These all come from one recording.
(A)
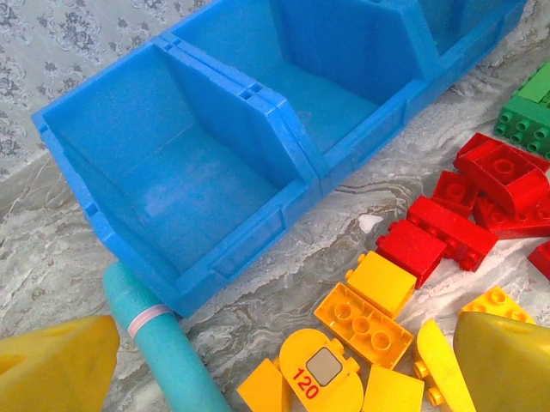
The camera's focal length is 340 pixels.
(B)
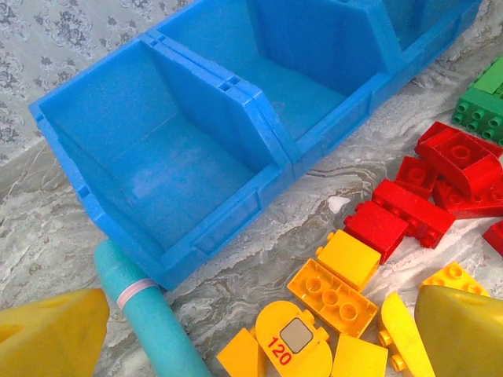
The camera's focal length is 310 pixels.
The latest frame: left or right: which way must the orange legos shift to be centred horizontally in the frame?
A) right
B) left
B) left
